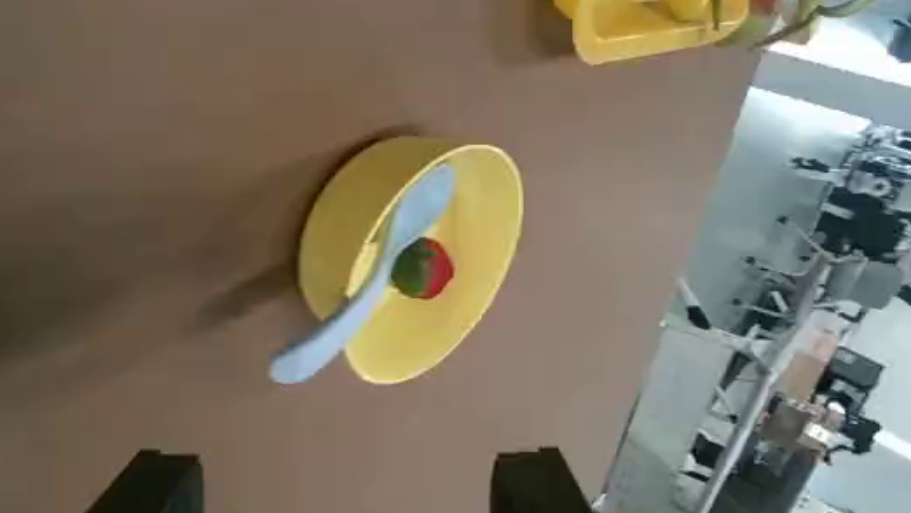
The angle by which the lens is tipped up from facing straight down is 60 degrees.
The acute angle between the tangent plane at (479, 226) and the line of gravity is 19 degrees.
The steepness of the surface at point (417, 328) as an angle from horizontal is 70 degrees.
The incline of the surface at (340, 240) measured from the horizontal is 75 degrees.
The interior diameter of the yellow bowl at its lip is 0.112m.
